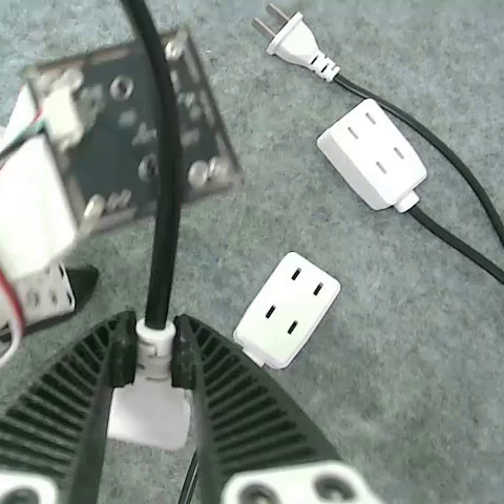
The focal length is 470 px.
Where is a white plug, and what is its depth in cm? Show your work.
Pixel: (297, 294)
Edge pixels: (257, 294), (312, 332)
Span in pixels = √((312 − 257)² + (332 − 294)²) = 67 px
Real span ≈ 3.0 cm
Distance = focal length × real span ÷ span in pixels = 470 × 3.0 ÷ 67 = 21.0 cm
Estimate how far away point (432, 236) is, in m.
0.244
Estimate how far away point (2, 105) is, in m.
0.251
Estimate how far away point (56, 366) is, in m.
0.103
